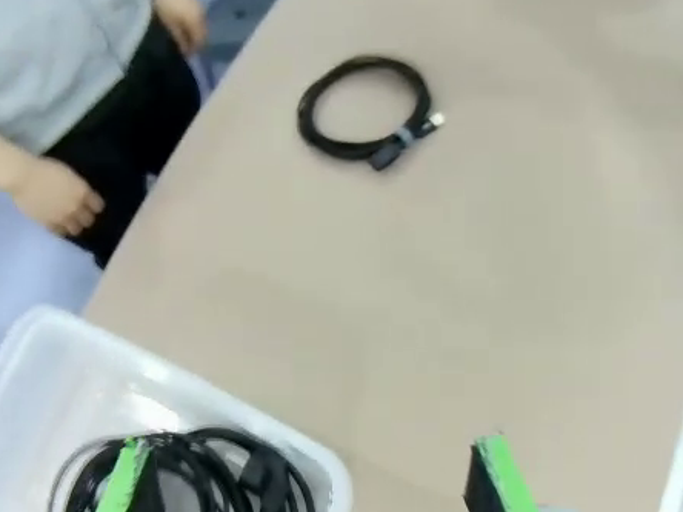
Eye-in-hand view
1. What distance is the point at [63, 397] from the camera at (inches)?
18.8 in
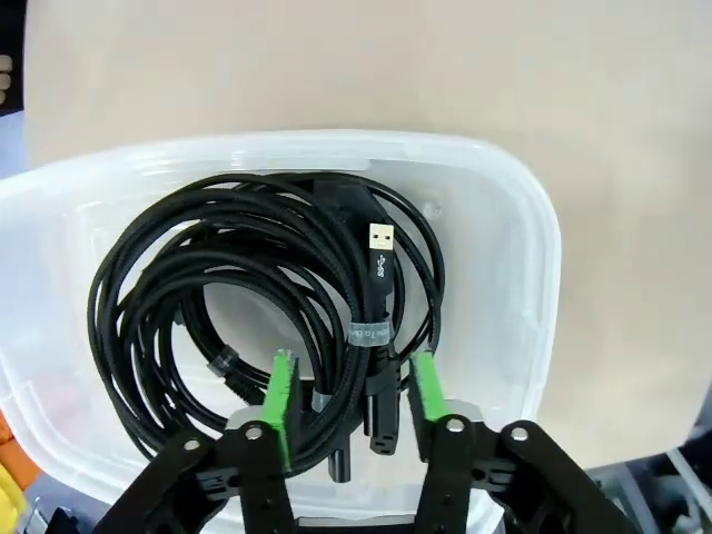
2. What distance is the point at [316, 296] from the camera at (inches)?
8.0 in
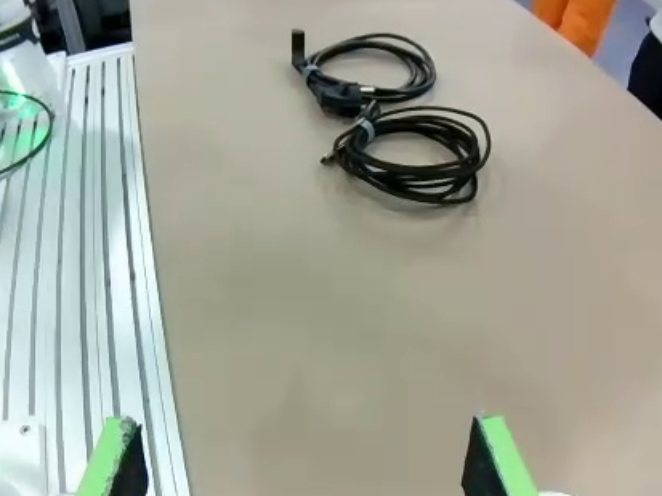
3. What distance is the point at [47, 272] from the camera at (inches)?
25.1 in
